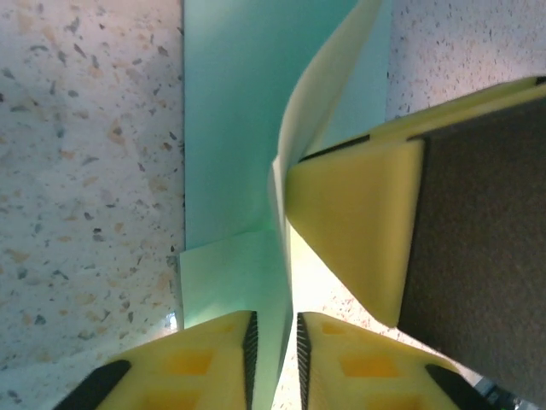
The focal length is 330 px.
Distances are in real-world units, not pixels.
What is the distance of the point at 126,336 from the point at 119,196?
0.039 metres

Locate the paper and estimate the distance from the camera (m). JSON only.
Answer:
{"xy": [231, 127], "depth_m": 0.101}

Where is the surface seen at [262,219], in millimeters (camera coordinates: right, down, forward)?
(-4, 5, 114)

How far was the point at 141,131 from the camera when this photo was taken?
0.276 feet

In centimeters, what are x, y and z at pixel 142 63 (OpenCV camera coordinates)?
(-3.2, -3.5, 8.2)

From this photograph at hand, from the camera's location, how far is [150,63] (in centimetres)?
8.3

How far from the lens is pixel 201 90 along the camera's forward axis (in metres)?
0.093

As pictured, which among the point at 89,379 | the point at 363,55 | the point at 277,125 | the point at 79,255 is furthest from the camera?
the point at 363,55

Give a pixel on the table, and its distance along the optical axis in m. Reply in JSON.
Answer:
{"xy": [85, 171], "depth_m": 0.078}

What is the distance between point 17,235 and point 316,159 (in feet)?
0.226

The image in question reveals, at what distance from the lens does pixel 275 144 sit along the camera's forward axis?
4.43 inches

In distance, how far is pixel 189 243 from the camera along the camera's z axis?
0.322 feet

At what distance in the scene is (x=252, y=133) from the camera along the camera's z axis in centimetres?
10.6

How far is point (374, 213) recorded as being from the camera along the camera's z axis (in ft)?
0.202

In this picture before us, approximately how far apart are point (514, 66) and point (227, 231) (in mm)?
258

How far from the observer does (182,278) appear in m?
0.099

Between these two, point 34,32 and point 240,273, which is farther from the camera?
point 240,273
